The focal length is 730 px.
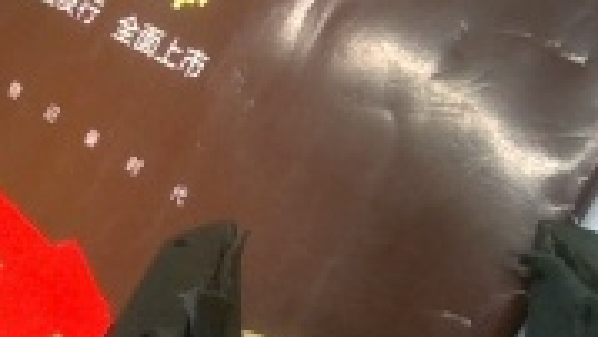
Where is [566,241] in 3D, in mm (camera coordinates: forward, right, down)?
(83, 31, 9)

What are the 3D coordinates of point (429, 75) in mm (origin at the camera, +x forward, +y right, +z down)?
(104, 19, -13)

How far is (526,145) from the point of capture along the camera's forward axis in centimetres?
10.1

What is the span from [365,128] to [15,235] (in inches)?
2.84

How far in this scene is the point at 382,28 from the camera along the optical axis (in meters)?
0.110

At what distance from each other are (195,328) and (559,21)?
2.97 inches

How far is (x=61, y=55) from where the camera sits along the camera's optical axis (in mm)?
145

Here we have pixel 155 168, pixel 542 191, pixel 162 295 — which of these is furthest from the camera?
pixel 155 168

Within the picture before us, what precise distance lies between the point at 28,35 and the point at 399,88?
8.6cm

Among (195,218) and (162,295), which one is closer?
(162,295)

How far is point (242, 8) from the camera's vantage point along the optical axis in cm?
12.7

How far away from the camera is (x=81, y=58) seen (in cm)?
14.2

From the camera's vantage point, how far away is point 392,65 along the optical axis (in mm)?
107

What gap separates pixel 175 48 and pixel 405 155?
0.050 m

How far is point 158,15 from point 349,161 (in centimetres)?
5.2

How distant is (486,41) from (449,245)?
29 millimetres

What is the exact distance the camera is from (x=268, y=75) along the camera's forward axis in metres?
0.118

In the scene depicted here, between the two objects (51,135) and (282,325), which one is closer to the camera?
(282,325)

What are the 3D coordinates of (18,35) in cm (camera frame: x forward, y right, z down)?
(15.4, -5.8, -2.7)

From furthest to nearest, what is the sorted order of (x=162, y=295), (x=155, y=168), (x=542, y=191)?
1. (x=155, y=168)
2. (x=542, y=191)
3. (x=162, y=295)

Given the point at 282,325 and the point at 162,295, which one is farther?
the point at 282,325

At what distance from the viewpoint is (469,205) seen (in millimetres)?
97

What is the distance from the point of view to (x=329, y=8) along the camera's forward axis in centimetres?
11.6
